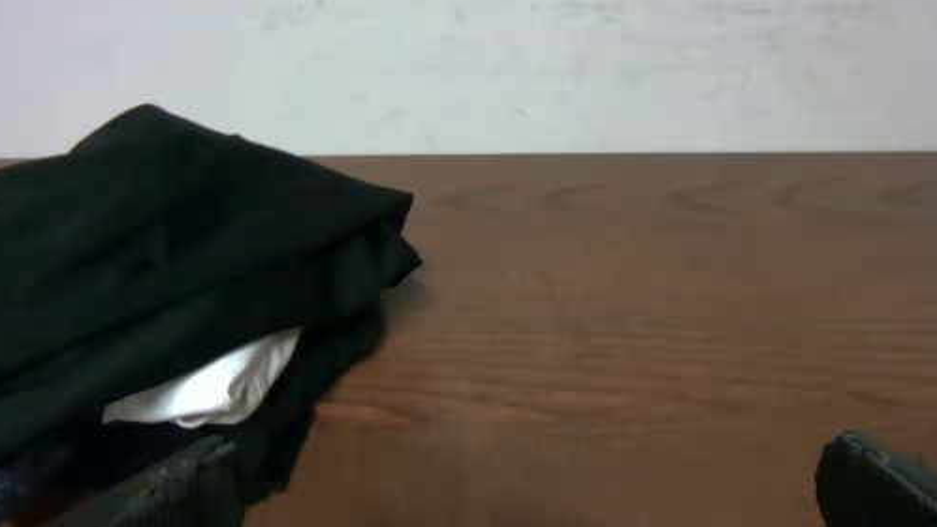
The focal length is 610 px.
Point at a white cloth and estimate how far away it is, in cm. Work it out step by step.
Location: (215, 396)
Endpoints: (199, 369), (223, 424)
Size in pixels = sqrt((223 - 199)^2 + (424 - 369)^2) = 60 px
Physical size ≈ 2.5 cm
Depth = focal length * physical size / size in pixels = 610 * 2.5 / 60 = 25.4 cm
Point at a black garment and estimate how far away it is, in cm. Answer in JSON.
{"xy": [164, 245], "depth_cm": 27.9}
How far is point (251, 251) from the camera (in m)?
0.284
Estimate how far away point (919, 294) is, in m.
0.419
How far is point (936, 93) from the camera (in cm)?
59.9
